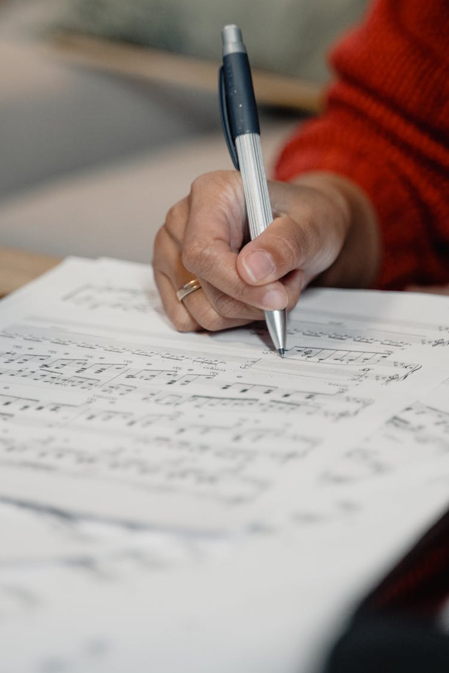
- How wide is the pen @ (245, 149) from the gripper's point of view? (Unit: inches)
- ~0.5 inches
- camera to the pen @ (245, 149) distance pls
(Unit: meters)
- ~0.471 meters
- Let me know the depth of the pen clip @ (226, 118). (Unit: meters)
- ~0.486 meters
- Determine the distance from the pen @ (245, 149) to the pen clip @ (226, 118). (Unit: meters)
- ~0.022 meters
